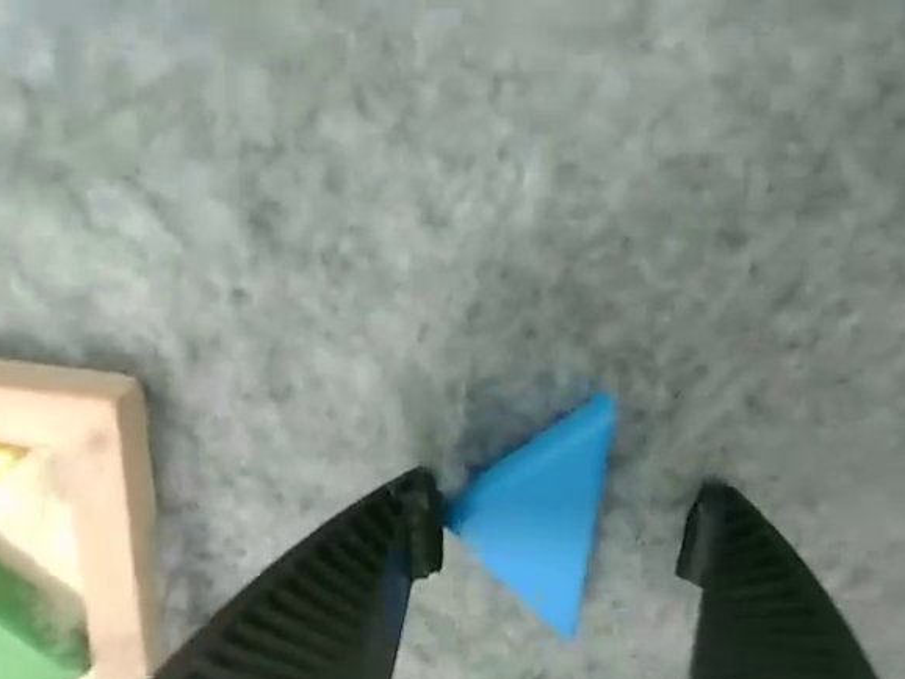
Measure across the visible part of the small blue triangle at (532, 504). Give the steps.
True span ≈ 2.2 cm
Endpoints: (463, 490), (597, 517)
Span in the image = √((597 − 463)² + (517 − 490)²) = 137 px
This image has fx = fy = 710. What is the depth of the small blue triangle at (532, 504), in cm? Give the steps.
Distance from the camera = focal length × true span ÷ span in the image = 710 × 2.2 ÷ 137 = 11.4 cm
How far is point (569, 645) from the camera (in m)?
0.13
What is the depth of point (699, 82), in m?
0.09
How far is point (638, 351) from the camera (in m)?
0.11
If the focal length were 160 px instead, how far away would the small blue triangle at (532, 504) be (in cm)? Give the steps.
Distance from the camera = focal length × true span ÷ span in the image = 160 × 2.2 ÷ 137 = 2.6 cm
